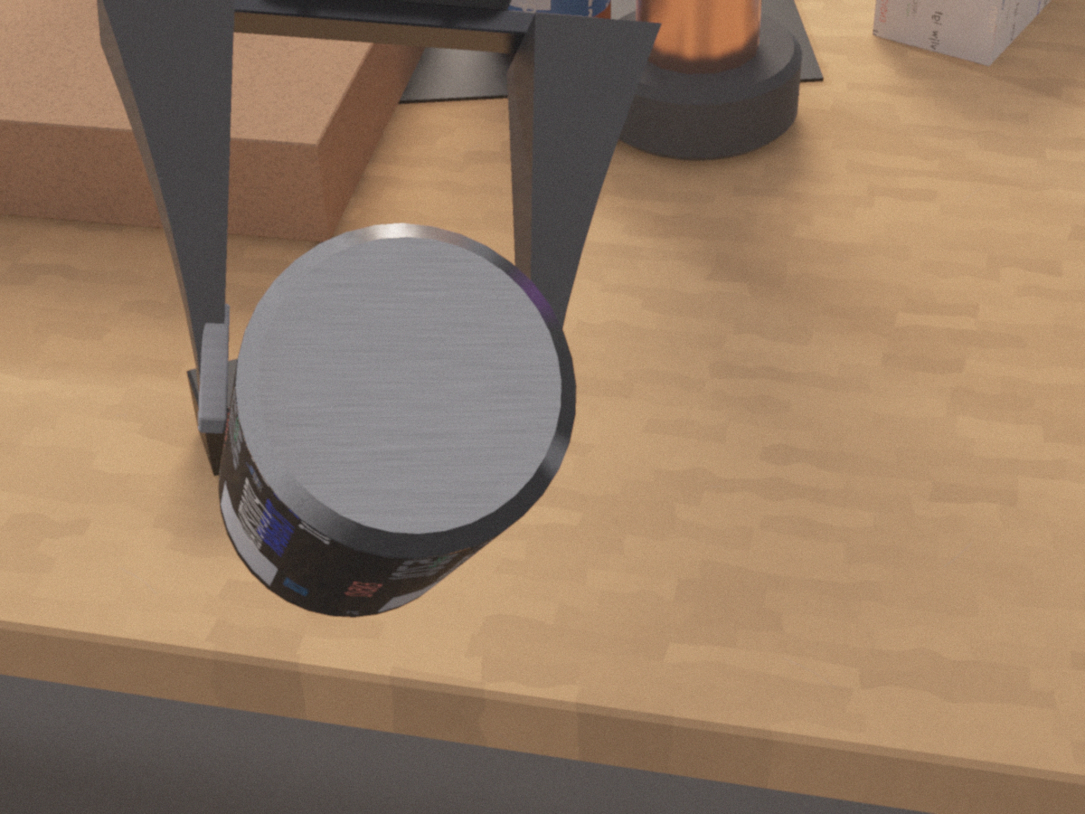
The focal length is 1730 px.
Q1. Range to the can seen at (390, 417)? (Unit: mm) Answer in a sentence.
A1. The can seen at (390, 417) has a depth from the camera of 326 mm.

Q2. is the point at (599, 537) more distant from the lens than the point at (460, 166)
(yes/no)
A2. No

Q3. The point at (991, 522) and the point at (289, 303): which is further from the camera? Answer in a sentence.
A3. Comparing how far the point at (991, 522) and the point at (289, 303) are from the camera, the farther is the point at (991, 522).

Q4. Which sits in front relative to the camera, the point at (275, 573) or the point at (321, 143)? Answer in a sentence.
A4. Comparing the point at (275, 573) with the point at (321, 143), the nearer to the camera is the point at (275, 573).

